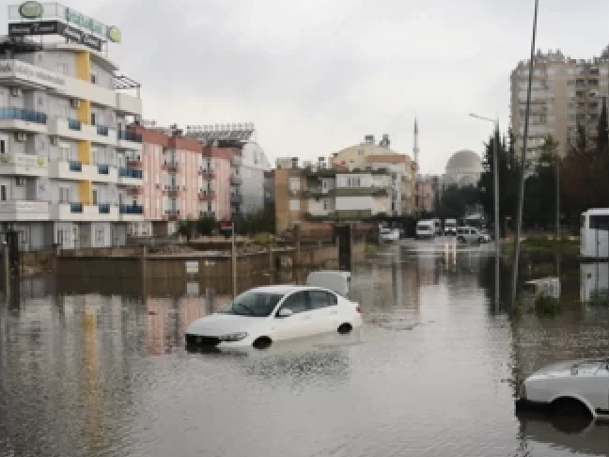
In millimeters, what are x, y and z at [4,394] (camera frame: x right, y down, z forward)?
(-4402, 2463, 14209)

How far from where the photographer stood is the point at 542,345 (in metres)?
17.8

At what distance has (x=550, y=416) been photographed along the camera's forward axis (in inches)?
441

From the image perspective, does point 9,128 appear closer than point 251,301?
No

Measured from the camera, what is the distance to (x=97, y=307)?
28.9 meters

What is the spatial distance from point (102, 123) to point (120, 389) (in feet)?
182

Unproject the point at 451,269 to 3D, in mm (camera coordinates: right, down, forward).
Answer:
(7403, 2055, 46157)

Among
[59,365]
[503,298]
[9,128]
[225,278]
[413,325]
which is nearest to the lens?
[59,365]

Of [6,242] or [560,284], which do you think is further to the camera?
[6,242]

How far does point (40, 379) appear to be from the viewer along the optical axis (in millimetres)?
15521

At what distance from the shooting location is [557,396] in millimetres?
11038

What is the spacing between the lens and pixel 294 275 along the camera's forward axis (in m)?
43.6

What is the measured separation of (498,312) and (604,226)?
91.7 ft

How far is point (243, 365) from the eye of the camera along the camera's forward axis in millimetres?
16369

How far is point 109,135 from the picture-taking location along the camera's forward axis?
222 feet

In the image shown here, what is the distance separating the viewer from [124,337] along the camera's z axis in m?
21.1

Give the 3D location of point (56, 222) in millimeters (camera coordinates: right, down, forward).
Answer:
(-15899, -343, 62406)

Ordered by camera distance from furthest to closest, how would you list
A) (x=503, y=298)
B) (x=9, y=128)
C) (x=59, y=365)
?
(x=9, y=128) > (x=503, y=298) > (x=59, y=365)

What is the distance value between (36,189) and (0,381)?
47.0 metres

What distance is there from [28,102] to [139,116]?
1310 centimetres

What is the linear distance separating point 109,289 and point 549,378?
89.5 feet

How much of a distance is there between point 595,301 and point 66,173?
4358cm

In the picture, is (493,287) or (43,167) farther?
(43,167)
